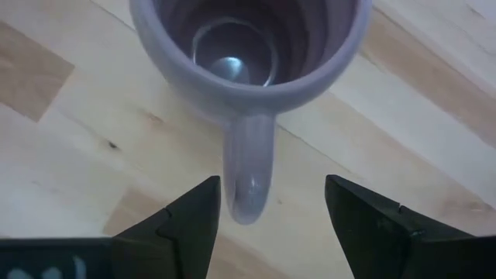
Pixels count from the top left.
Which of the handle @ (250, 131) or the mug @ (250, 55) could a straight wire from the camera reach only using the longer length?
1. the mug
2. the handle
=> 1
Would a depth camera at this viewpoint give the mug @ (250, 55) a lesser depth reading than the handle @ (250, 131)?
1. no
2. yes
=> 1
